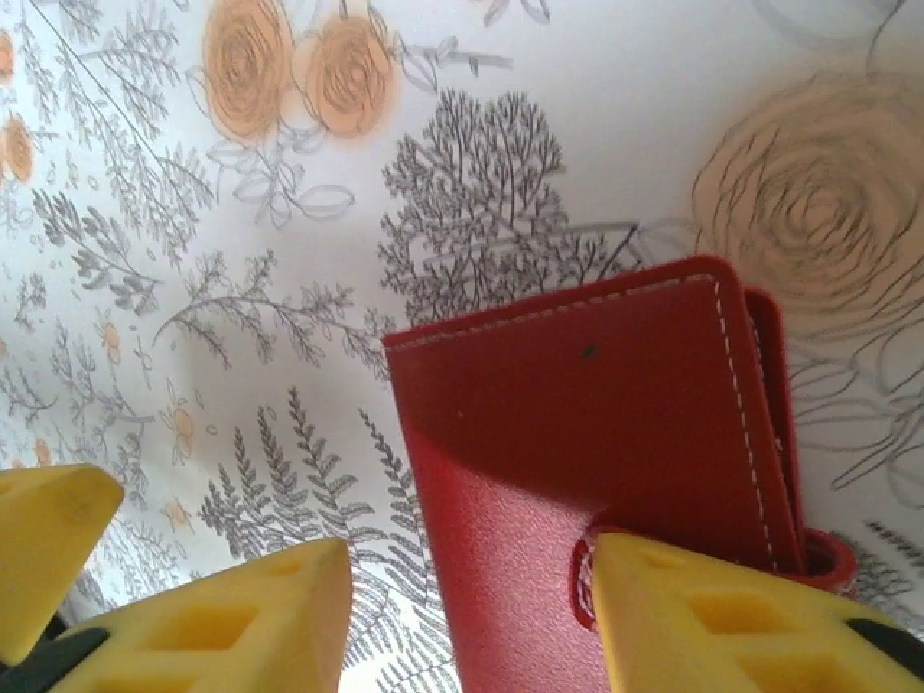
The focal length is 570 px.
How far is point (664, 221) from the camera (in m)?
0.098
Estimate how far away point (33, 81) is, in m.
0.233
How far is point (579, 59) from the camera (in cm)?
10.2
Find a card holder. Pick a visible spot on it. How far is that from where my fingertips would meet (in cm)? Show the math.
Where the fingertips would meet: pixel (473, 560), depth: about 9.3 cm
Card holder: pixel (578, 433), depth: about 9.1 cm
Forward = object depth - fingertip depth = 9.1 - 9.3 = -0.2 cm
Right of the fingertips: about 1.7 cm
Down from the fingertips: about -2.1 cm
Total distance = sqrt(forward^2 + right^2 + down^2) = sqrt((-0.2)^2 + 1.7^2 + (-2.1)^2) = 2.7 cm
